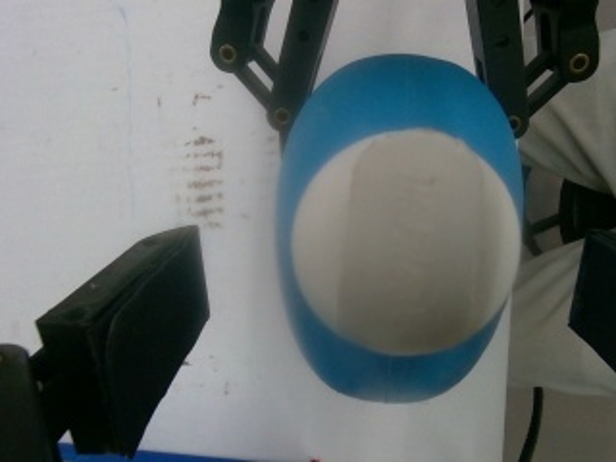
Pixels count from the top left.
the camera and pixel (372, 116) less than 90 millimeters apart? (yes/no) yes
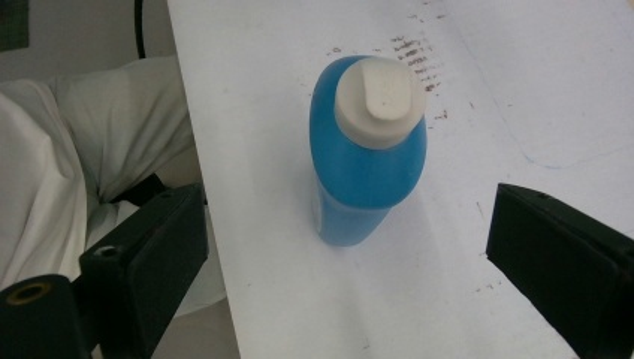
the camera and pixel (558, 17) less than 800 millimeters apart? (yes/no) yes
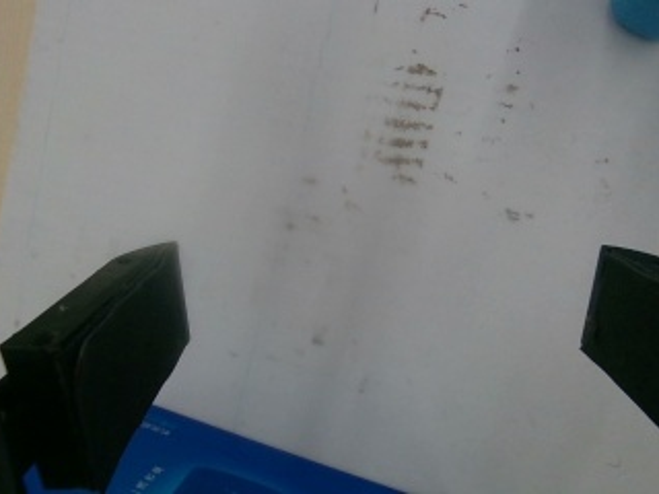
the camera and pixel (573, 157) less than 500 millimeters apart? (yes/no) yes
